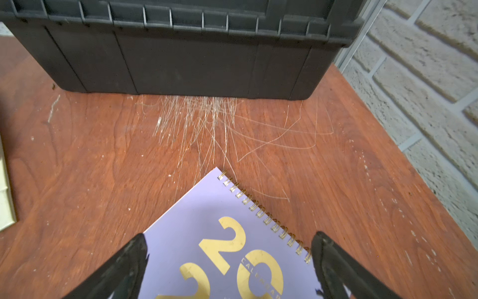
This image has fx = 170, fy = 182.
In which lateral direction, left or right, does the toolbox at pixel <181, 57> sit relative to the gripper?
Left.
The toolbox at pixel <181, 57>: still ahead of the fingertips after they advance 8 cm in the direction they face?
Yes.
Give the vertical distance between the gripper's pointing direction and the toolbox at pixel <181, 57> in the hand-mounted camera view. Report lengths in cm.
8.8 cm up.
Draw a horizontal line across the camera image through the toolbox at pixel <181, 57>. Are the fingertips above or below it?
Below.
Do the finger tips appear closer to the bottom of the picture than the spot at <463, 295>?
No.
